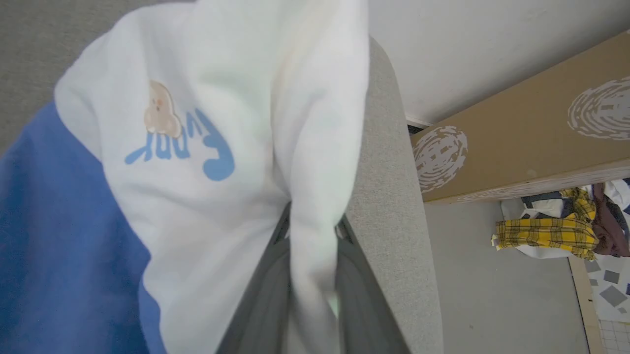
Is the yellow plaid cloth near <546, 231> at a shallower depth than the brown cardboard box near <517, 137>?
nope

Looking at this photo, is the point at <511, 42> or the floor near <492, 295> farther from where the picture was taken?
floor near <492, 295>

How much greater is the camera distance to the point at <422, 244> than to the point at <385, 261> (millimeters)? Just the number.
46

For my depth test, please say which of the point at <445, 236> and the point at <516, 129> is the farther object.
point at <445, 236>

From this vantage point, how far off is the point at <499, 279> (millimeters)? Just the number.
981

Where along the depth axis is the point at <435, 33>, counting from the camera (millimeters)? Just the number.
503

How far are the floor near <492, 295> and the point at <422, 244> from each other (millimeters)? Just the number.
967

